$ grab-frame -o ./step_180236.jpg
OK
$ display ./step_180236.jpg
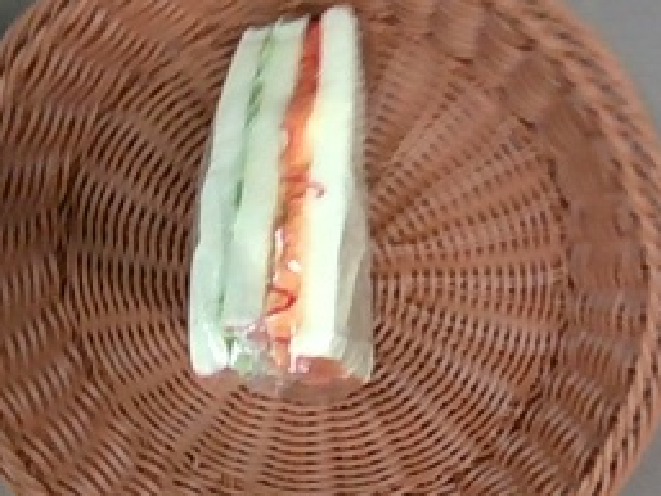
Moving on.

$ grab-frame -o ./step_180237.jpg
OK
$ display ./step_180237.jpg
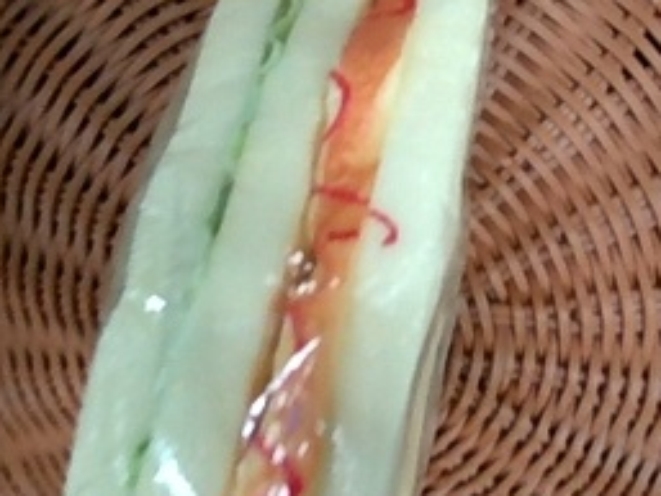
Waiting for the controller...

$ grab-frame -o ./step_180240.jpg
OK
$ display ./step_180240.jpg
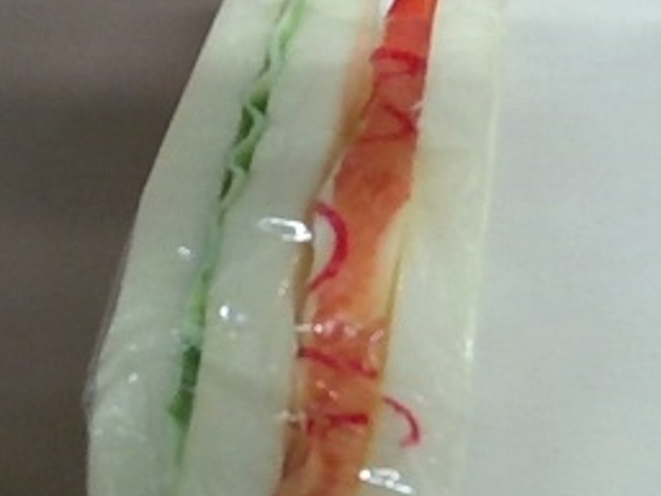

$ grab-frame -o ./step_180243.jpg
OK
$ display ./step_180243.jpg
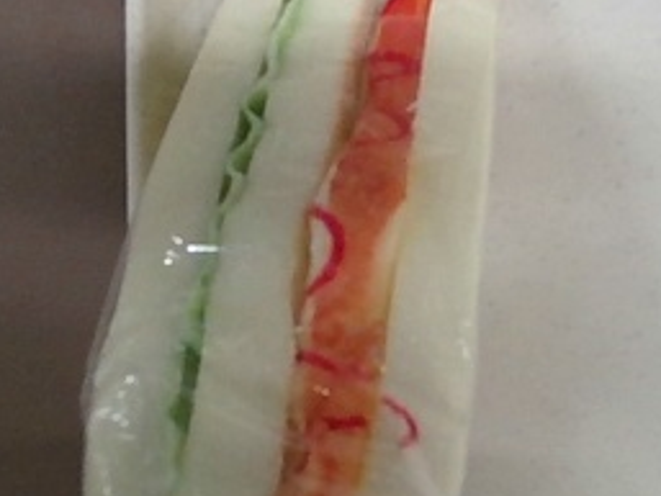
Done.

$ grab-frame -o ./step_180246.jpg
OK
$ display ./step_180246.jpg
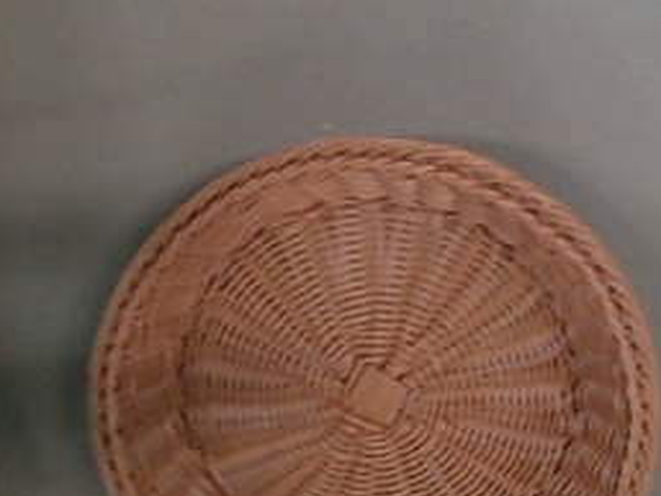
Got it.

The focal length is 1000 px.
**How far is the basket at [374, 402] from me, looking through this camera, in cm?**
55.3

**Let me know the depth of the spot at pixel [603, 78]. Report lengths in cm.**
51.5

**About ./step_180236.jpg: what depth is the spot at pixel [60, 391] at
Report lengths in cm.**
43.5

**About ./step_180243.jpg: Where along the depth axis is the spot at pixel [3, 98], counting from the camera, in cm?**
20.7

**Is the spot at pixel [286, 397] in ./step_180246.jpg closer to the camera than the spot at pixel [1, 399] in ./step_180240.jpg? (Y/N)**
N.

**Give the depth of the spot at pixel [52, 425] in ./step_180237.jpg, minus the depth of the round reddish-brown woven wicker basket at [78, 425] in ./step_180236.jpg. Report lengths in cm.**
-16.2

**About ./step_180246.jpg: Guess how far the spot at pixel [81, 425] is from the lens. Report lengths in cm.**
58.8

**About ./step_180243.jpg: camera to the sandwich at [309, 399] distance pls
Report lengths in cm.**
13.9

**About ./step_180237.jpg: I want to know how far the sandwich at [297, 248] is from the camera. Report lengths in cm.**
15.3

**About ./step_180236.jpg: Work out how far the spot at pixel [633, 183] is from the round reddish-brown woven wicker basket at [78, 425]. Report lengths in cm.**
25.2

